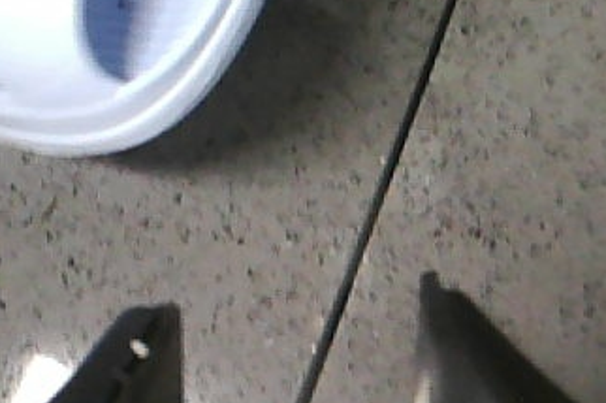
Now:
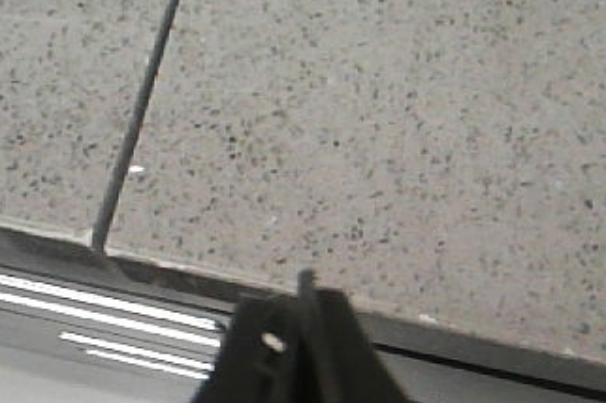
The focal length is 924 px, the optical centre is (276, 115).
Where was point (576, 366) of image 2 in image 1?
out of view
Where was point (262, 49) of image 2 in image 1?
hidden
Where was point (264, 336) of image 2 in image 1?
on the gripper
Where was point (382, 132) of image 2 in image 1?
out of view
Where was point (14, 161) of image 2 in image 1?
out of view
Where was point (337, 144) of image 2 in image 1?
out of view
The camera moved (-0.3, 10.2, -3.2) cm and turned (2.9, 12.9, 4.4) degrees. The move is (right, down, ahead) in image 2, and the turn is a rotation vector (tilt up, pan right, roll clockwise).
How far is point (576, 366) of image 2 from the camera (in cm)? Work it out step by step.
Match in image 1: out of view, so can't triangulate
Depth by eye: about 26.1 cm
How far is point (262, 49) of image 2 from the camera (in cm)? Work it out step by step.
Match in image 1: hidden, so can't triangulate
Depth by eye: about 29.6 cm
